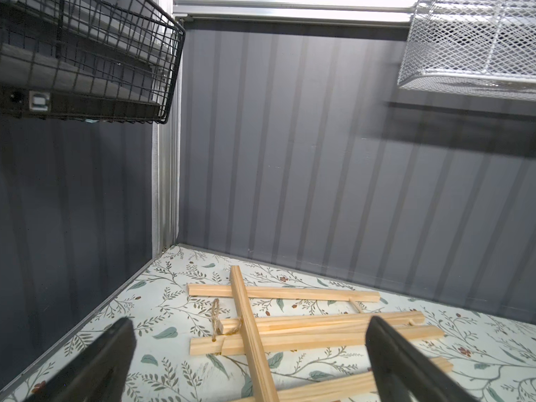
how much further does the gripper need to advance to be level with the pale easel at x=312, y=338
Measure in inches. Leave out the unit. 5.6
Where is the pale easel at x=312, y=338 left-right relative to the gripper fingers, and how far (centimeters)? 8.7 to the right
